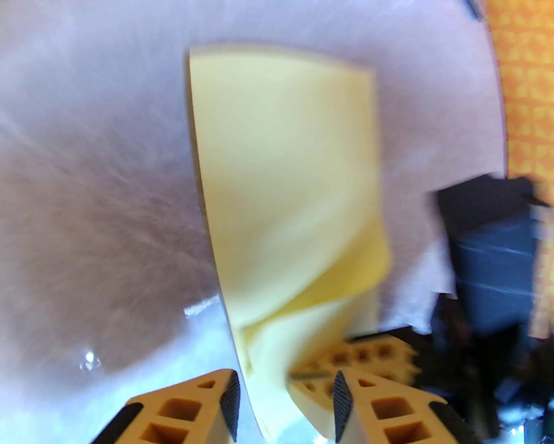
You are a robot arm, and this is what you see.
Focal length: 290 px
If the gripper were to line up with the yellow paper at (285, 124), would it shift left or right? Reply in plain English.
Compared with the jaws, the yellow paper at (285, 124) is off to the right.

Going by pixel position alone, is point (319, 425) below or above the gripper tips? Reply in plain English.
Point (319, 425) appears below the gripper tips in the picture.

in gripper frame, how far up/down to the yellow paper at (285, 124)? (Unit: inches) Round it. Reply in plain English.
The up/down move of the end effector in its own frame that lines it up with the yellow paper at (285, 124) is 3 in up.

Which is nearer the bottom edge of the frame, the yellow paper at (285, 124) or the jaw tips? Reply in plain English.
The jaw tips are closer to the bottom edge than the yellow paper at (285, 124).

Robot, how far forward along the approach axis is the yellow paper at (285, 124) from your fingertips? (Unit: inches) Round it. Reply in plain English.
Moving straight along its axis, the tool tip reaches the level of the yellow paper at (285, 124) after 2 in.

